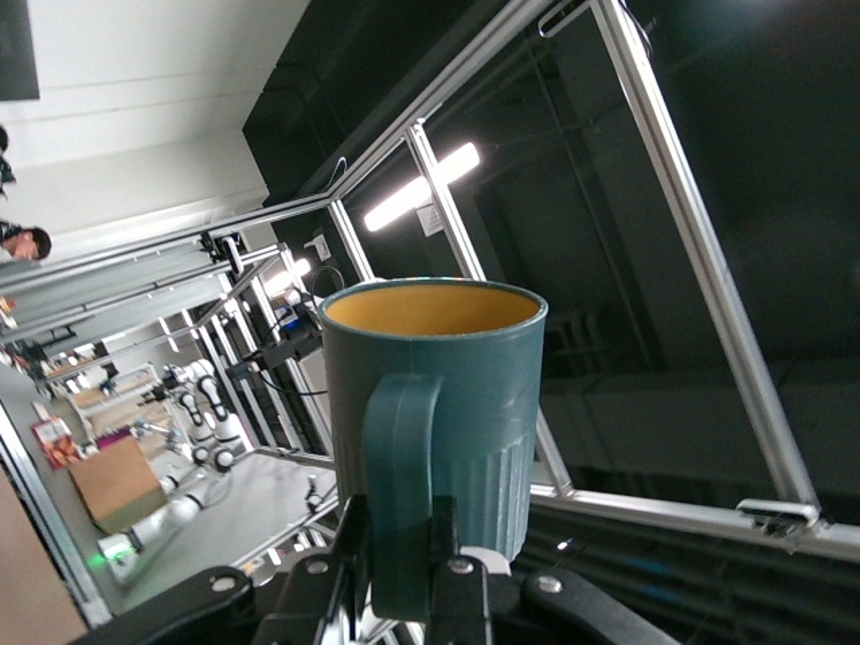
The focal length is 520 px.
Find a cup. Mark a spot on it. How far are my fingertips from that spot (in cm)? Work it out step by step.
Where the fingertips would meet: pixel (401, 525), depth ≈ 16.4 cm
Cup: pixel (434, 356), depth ≈ 13.9 cm
Ahead = object depth - fingertip depth = 13.9 - 16.4 = -2.5 cm
Right of the fingertips ≈ 1.0 cm
Down from the fingertips ≈ -5.5 cm
Distance = sqrt(ahead^2 + right^2 + down^2) = sqrt((-2.5)^2 + 1.0^2 + (-5.5)^2) = 6.1 cm
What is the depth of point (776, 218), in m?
2.373
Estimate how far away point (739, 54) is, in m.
2.237
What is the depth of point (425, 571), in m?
0.135
